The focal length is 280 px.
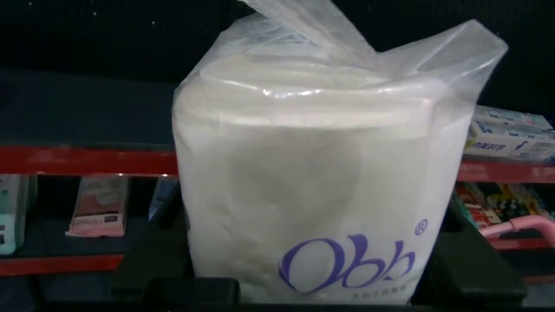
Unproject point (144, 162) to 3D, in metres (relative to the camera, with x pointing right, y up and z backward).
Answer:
(-0.172, -0.008, -0.372)

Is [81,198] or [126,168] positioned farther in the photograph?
[81,198]

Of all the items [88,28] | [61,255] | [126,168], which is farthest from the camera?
[61,255]

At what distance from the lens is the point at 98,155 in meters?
0.360

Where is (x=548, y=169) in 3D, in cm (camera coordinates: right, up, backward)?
(54.0, -2.5, -55.4)

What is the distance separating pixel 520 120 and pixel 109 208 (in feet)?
2.981

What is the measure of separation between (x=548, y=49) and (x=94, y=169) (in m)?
0.995

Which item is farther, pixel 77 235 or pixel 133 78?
pixel 77 235

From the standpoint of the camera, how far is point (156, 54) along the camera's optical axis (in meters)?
0.484

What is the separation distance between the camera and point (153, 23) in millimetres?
519

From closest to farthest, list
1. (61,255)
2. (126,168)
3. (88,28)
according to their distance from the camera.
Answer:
(126,168), (88,28), (61,255)

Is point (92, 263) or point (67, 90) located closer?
point (67, 90)

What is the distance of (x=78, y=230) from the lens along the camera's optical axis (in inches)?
25.74

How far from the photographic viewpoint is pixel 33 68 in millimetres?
418

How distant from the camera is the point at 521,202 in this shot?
102.4 centimetres

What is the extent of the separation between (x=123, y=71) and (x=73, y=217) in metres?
0.420

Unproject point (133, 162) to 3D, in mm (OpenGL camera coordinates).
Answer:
(-185, -8, -370)

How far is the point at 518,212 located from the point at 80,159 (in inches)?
50.82

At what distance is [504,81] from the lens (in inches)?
29.40

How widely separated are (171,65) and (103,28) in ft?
0.476

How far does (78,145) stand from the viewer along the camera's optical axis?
1.163ft

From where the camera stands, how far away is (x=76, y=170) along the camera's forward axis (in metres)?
0.361

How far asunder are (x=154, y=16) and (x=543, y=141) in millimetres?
751
